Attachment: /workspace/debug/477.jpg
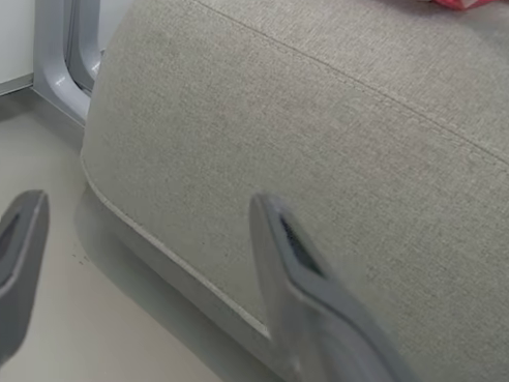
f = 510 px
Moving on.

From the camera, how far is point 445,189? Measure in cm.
~34.0cm
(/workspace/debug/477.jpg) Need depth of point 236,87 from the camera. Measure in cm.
~38.0cm
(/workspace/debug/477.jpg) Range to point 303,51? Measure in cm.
~37.3cm
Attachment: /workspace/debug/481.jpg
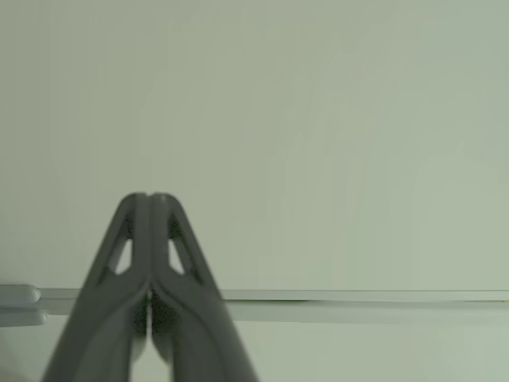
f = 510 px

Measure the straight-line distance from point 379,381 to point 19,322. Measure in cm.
~62.1cm
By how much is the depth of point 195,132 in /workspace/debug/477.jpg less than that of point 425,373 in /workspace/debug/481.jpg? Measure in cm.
48.0cm
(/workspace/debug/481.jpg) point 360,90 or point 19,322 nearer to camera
point 360,90
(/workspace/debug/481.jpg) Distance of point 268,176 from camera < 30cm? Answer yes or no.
no
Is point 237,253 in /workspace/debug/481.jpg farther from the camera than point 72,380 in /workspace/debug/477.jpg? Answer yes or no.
yes
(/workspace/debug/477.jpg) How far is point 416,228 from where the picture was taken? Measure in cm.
~34.6cm
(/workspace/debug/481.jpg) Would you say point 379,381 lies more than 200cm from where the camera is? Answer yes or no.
no
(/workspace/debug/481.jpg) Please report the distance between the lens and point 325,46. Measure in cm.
~57.7cm
